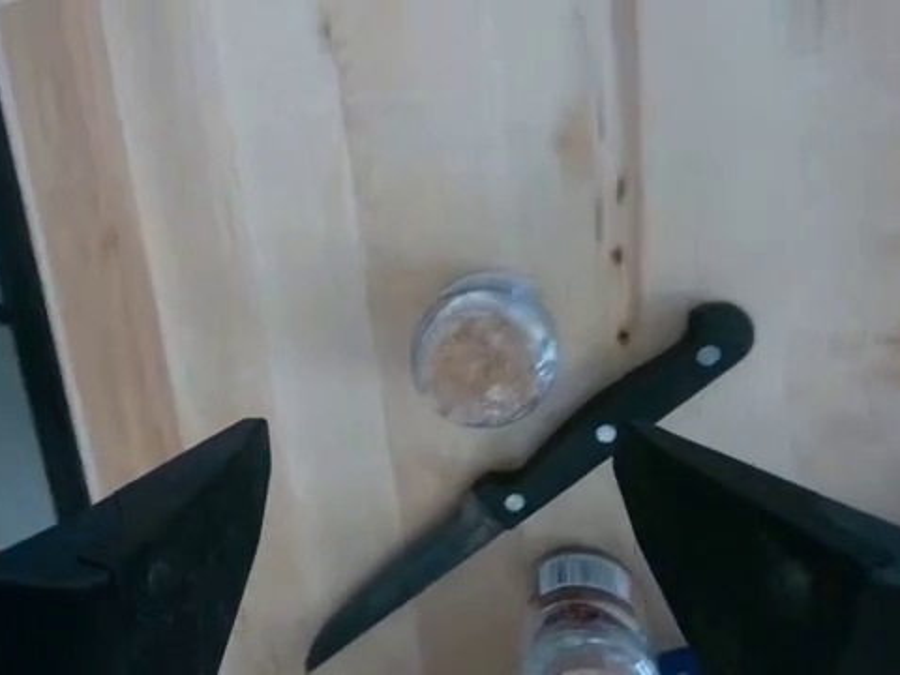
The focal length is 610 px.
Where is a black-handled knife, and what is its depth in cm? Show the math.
Position in the image: (509, 495)
Opposite edges: (323, 627), (744, 314)
Apparent size = sqrt((744 - 323)^2 + (627 - 314)^2) = 525 px
True size ≈ 19.7 cm
Depth = focal length * true size / apparent size = 610 * 19.7 / 525 = 22.9 cm
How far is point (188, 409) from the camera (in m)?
0.248
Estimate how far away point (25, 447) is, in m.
1.300
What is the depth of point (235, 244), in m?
0.229
